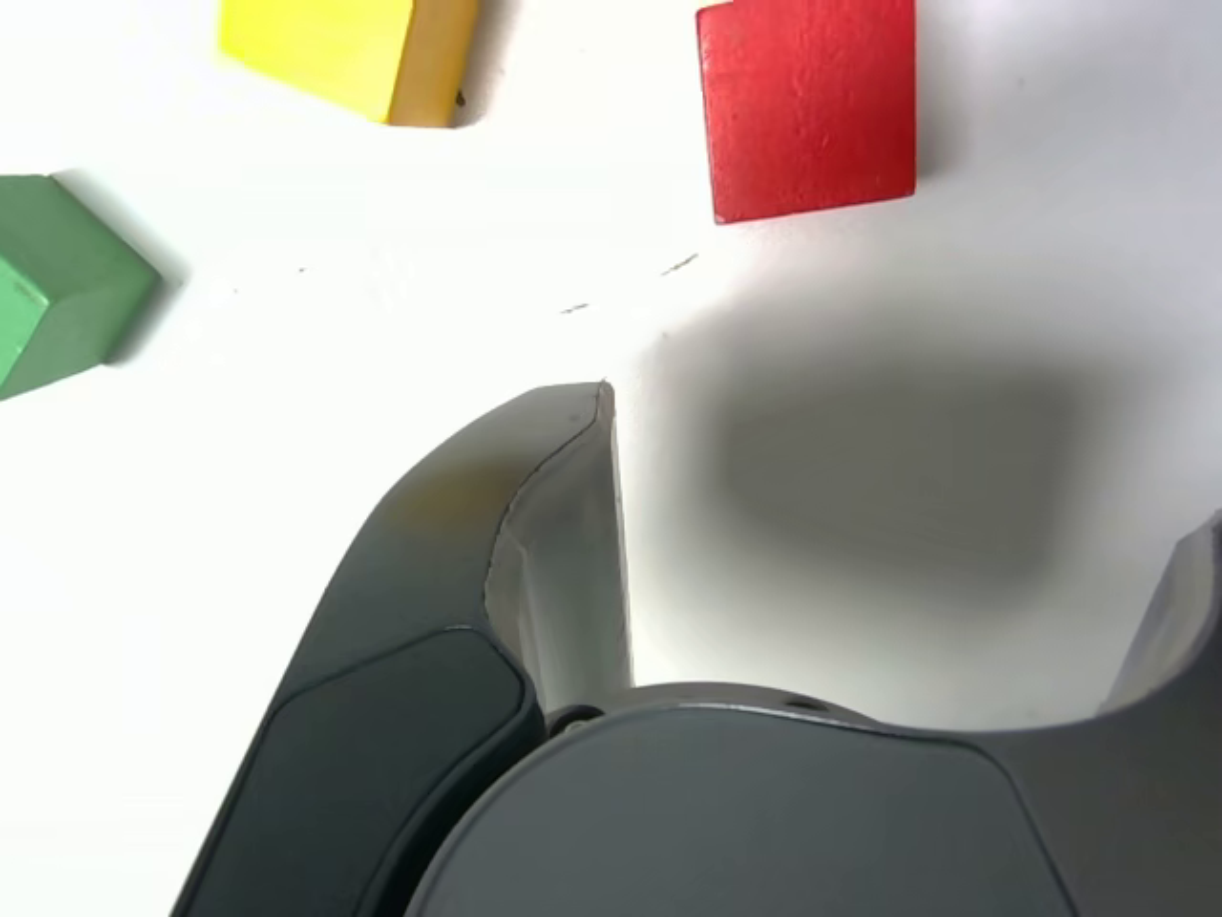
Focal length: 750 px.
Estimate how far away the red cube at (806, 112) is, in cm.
14.3
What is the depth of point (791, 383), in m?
0.20
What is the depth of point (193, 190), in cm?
20.7
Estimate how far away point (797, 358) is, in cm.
20.2
